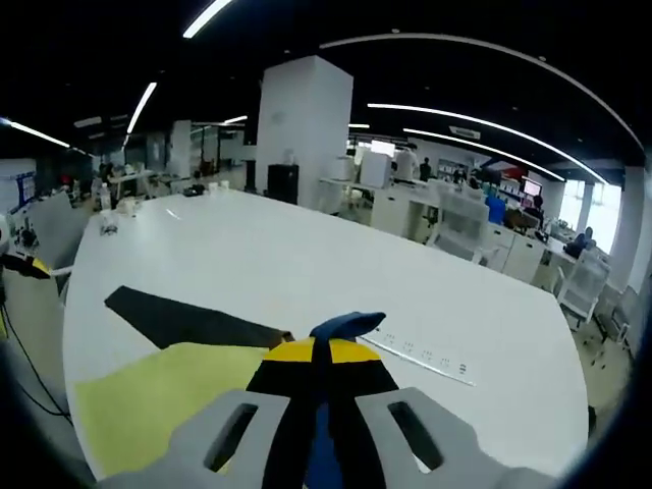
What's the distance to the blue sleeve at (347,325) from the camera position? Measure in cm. around 12.7 centimetres
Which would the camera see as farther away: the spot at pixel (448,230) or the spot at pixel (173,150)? the spot at pixel (173,150)
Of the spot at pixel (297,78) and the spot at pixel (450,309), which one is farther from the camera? the spot at pixel (297,78)
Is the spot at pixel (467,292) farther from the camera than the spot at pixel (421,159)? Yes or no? no
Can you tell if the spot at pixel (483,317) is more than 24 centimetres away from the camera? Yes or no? yes
